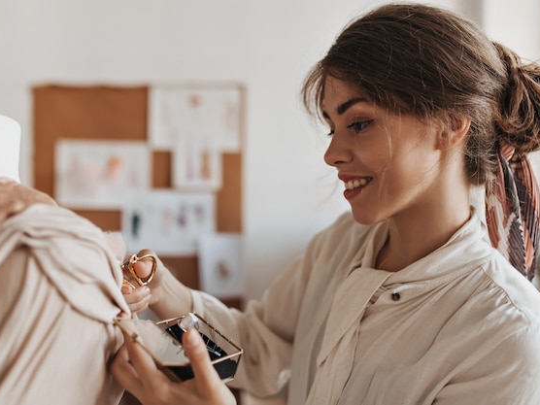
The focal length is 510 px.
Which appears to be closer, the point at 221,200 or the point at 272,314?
the point at 272,314

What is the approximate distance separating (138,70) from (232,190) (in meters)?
0.61

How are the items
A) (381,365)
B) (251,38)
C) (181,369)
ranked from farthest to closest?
(251,38)
(381,365)
(181,369)

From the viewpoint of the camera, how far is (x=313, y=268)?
3.63ft

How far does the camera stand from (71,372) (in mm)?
541

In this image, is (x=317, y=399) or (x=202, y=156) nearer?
(x=317, y=399)

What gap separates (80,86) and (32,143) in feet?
0.98

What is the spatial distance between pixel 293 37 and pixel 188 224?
0.86m

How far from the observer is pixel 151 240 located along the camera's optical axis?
81.8 inches

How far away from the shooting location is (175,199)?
206cm

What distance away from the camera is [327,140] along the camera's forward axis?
1.96 meters

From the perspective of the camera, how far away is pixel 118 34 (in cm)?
200

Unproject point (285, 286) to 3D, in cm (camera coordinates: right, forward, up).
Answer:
(3, 115, -19)

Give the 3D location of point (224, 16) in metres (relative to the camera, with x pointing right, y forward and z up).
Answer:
(-0.18, 2.00, 0.73)

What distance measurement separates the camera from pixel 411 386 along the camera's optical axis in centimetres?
80

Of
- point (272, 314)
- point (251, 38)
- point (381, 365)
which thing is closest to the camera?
point (381, 365)

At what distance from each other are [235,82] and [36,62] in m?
0.80

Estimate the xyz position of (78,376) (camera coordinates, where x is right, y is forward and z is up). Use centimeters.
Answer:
(-21, 55, -19)

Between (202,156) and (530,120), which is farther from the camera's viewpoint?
(202,156)

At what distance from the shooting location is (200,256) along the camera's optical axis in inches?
80.8

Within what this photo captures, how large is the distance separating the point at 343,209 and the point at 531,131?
1125mm

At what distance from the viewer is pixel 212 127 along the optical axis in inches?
80.6

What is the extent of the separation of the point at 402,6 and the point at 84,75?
152 centimetres
